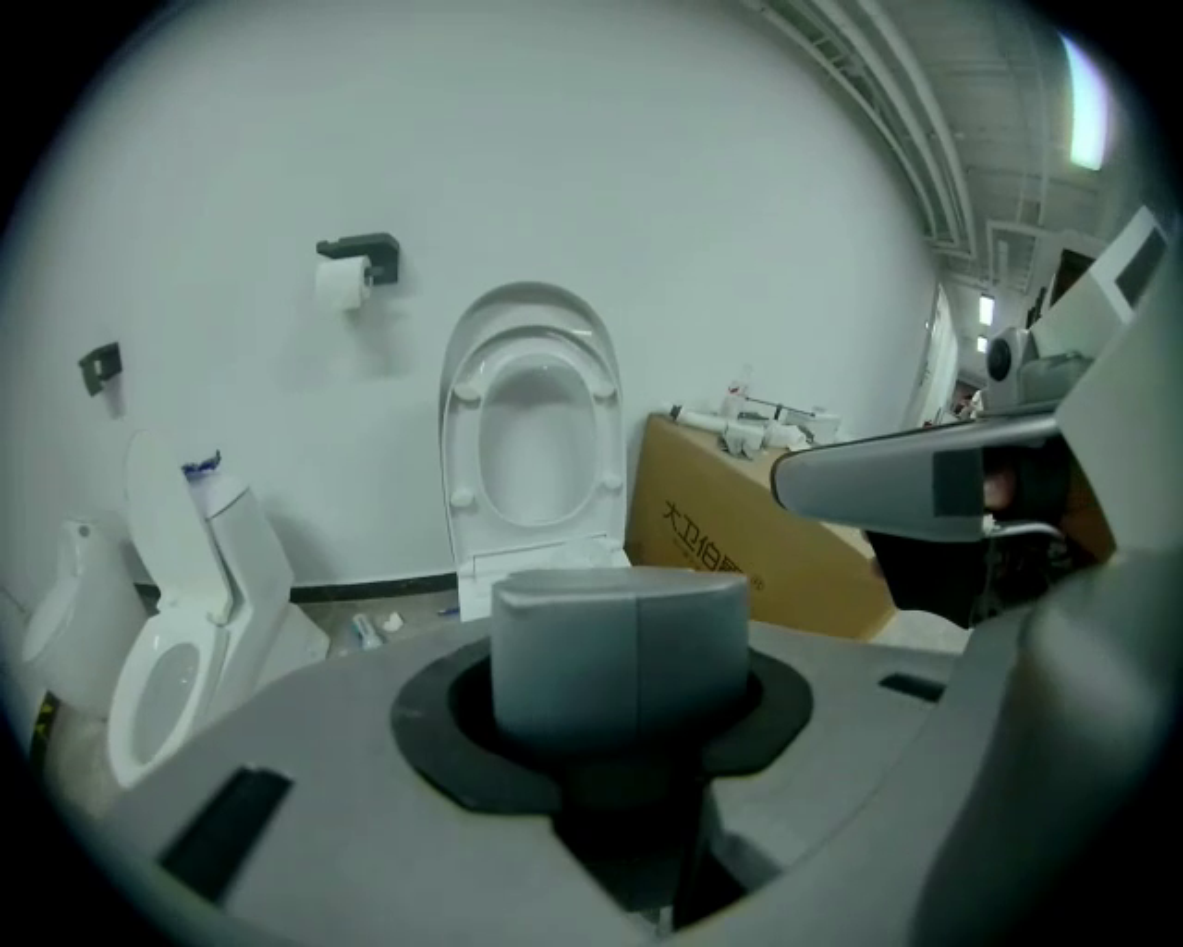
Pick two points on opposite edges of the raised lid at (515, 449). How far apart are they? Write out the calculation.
Physical size ≈ 35.2 cm
Edges: (441, 455), (624, 441)
Size in pixels = √((624 - 441)² + (455 - 441)²) = 184 px
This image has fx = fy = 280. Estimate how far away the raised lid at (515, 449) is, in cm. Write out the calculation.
Depth = focal length × physical size / size in pixels = 280 × 35.2 / 184 = 53.6 cm
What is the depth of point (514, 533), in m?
0.562
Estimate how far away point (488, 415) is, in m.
0.518
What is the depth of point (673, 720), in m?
0.057
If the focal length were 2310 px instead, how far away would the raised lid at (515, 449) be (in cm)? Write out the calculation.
Depth = focal length × physical size / size in pixels = 2310 × 35.2 / 184 = 441.9 cm
